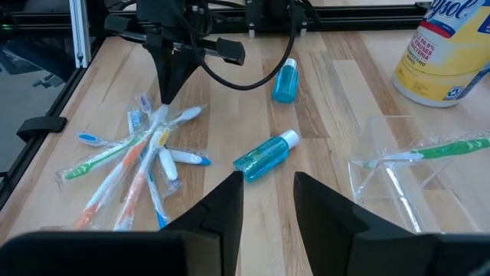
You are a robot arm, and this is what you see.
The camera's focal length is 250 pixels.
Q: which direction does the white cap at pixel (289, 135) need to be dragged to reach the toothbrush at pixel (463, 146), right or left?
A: right
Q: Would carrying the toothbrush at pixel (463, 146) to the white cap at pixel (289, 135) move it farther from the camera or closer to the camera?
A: farther
